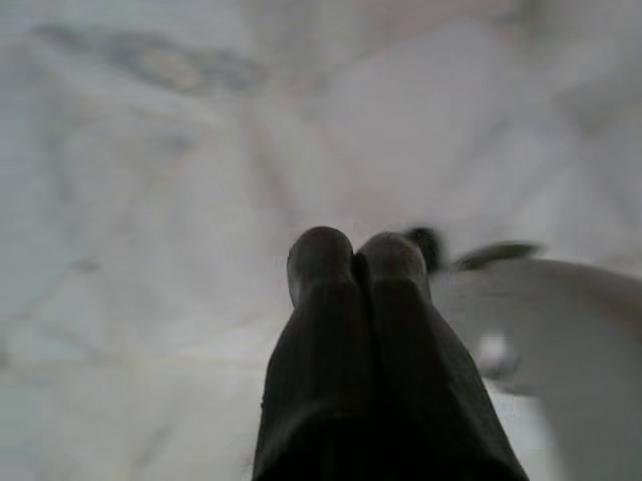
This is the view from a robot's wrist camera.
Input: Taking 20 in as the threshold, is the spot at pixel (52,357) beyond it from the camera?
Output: Yes
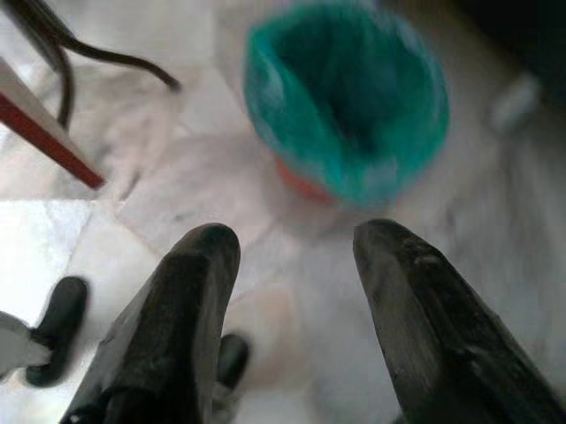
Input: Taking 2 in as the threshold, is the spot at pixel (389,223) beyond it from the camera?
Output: Yes
